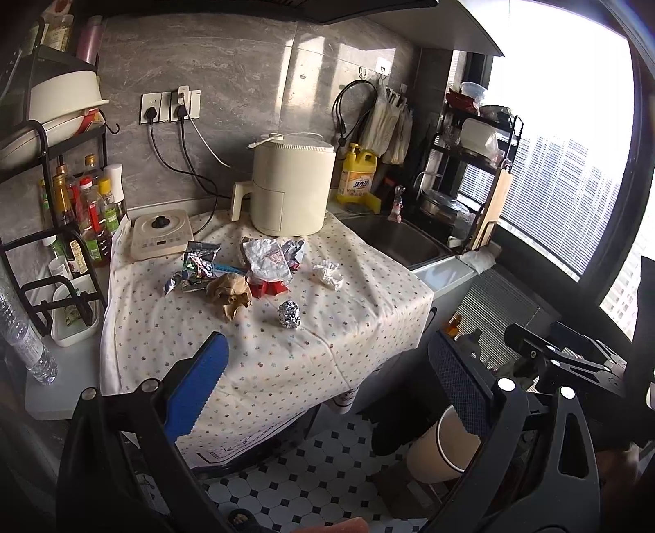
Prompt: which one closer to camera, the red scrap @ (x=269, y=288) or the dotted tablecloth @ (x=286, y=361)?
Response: dotted tablecloth

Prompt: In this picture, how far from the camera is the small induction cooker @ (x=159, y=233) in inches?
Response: 21.5

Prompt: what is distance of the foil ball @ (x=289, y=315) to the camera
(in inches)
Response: 16.2

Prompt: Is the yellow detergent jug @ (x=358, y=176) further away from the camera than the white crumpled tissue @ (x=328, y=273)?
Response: yes

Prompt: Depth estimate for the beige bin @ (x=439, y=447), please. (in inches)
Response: 17.9

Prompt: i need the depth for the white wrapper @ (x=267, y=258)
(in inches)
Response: 19.8

